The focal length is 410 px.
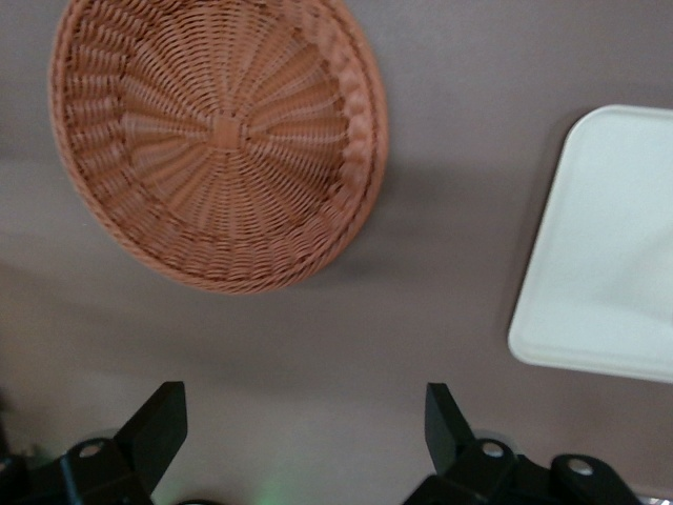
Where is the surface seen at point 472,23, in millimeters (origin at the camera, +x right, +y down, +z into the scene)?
(112, -197, 340)

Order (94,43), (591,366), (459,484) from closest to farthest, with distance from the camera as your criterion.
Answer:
(459,484) → (94,43) → (591,366)

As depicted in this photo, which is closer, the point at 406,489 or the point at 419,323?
the point at 419,323

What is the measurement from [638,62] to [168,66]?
1.330 feet

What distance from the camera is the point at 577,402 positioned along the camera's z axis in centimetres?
46.9

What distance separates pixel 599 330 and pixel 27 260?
2.123ft

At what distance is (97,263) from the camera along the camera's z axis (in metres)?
0.466

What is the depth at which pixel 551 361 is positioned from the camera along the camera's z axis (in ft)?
1.461

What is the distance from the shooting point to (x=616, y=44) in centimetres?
33.5

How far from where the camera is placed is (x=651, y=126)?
0.354m

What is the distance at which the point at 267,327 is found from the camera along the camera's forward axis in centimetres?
47.5

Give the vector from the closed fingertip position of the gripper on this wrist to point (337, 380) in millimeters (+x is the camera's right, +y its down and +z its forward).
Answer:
(9, 95, 329)

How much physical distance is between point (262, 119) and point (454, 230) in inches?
8.45

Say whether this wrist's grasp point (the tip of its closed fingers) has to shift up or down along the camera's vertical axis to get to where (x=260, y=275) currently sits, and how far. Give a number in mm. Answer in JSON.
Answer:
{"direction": "up", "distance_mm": 36}

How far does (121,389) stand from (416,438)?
1.279 feet

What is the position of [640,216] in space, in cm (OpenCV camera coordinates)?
(28.5, -3.9, 38.3)

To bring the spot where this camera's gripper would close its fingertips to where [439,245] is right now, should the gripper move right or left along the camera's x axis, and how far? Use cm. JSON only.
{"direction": "right", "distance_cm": 11.4}

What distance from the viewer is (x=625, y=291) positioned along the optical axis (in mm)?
412

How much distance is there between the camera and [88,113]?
1.200 ft

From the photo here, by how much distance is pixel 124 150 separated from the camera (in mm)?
397

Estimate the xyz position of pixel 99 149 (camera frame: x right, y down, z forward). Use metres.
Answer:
(-0.226, -0.102, 0.382)

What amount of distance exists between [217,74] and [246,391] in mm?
366

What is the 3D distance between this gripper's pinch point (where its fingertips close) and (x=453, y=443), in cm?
6.7

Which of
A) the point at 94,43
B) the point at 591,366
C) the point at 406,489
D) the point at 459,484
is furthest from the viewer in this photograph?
the point at 406,489

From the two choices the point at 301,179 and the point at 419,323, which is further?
the point at 419,323

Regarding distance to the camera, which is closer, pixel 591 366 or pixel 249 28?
pixel 249 28

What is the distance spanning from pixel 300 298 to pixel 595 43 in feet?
1.180
